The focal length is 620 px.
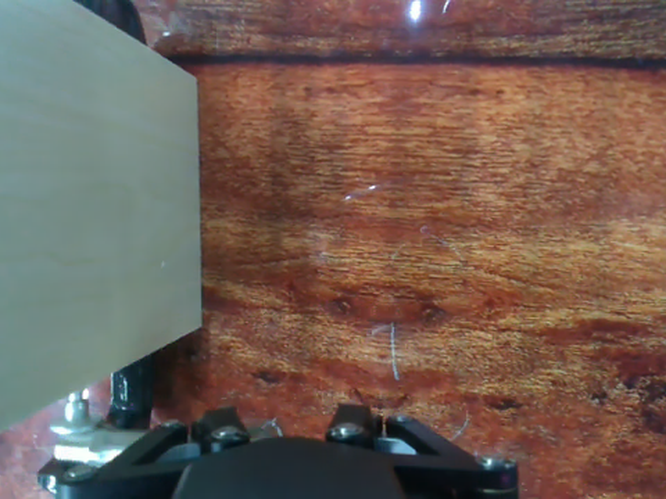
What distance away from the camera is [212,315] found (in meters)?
0.412

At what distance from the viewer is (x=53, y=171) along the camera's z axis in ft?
0.786

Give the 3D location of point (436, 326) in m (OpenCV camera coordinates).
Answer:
(0.064, 0.048, 0.393)

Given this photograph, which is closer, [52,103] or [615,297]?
[52,103]

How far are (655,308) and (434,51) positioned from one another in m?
0.198

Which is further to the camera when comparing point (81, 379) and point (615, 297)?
point (615, 297)

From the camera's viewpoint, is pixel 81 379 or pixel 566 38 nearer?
pixel 81 379

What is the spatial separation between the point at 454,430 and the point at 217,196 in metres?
0.211

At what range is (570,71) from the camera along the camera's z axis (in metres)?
0.375

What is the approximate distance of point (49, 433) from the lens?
0.434 metres

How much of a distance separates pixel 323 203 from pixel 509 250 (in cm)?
11.7

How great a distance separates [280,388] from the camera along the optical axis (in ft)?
1.340

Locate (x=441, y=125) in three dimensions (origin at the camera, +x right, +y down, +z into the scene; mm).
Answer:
(66, -76, 387)

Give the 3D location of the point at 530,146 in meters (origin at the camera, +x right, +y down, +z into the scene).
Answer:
(0.117, -0.062, 0.380)

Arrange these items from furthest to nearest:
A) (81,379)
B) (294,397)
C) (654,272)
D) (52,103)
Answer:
(294,397) → (654,272) → (81,379) → (52,103)

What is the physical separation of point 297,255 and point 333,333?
5.5cm

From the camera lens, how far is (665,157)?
37.1cm

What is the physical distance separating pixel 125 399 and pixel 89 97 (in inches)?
7.64

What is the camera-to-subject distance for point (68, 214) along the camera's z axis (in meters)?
0.251

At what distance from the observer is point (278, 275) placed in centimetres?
40.5

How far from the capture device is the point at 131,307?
308 mm

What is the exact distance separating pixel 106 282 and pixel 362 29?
0.730 feet

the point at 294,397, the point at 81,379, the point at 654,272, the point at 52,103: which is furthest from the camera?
the point at 294,397
